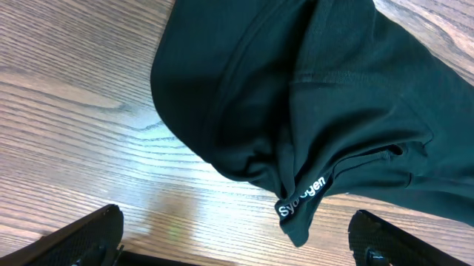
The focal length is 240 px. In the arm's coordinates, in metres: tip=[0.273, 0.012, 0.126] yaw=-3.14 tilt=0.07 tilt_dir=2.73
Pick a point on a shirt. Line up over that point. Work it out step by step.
Shirt: pixel (333, 97)
Spot straight below the gripper: (228, 104)
Offset right in the picture ≈ 0.079 m
Offset up in the picture ≈ 0.015 m
Picture right, in the arm's axes = (cos(yaw), sin(yaw)) = (cos(-3.14), sin(-3.14)) = (-1.000, -0.002)
Picture up, in the arm's axes = (-sin(yaw), cos(yaw)) = (0.002, -1.000)
Move = offset right × picture right + offset up × picture up = 0.079 × (-1.000, -0.002) + 0.015 × (0.002, -1.000) = (-0.079, -0.015) m
Goal = tip + move = (0.273, 0.012) + (-0.079, -0.015) = (0.194, -0.003) m
Length of the move = √((-0.079)² + (-0.015)²) = 0.080 m
Lined up before the move (within 0.02 m)? 0.080 ≥ 0.02, so no
